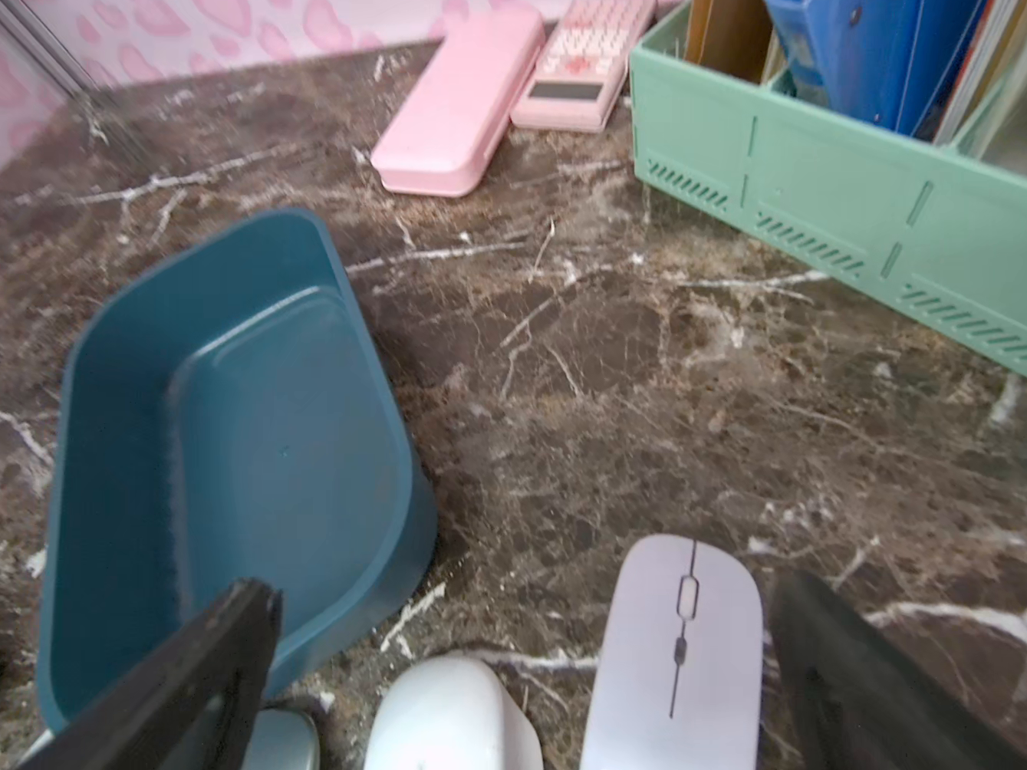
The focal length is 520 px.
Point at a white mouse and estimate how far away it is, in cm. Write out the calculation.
Location: (678, 681)
Edge pixels: (600, 651), (762, 665)
Span in pixels = sqrt((762 - 600)^2 + (665 - 651)^2) = 163 px
Real span: about 6.0 cm
Distance from the camera = focal length * real span / span in pixels = 520 * 6.0 / 163 = 19.1 cm
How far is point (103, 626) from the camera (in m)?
0.230
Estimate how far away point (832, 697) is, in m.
0.079
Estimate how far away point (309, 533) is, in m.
0.276
